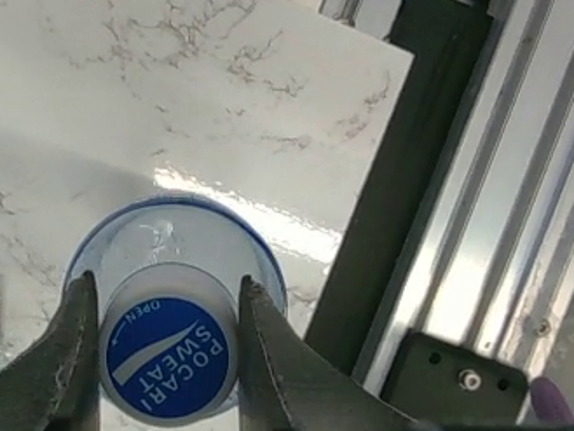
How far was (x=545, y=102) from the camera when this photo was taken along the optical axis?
0.384 m

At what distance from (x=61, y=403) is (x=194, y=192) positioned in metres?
0.263

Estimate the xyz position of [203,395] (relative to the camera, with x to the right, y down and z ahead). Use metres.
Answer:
(-0.016, 0.035, 0.131)

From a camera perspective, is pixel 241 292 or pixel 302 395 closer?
pixel 302 395

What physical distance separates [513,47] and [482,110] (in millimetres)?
37

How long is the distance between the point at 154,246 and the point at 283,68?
0.208 m

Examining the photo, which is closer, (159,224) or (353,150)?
(159,224)

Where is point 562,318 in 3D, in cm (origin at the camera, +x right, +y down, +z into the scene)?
(14.6, 5.5, 39.0)

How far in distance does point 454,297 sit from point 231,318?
0.862 ft

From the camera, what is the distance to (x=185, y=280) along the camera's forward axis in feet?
0.435

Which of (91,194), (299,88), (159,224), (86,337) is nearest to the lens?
(86,337)

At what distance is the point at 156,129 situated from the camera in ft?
1.099

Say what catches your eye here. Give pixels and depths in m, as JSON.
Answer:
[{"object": "upright bottle", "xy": [170, 370], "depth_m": 0.129}]

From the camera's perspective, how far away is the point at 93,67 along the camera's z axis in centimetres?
32.6

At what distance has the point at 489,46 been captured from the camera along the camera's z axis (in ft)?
1.257

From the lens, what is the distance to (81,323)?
0.364ft

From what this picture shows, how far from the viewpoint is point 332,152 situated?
0.357 meters

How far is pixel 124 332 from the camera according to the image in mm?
128
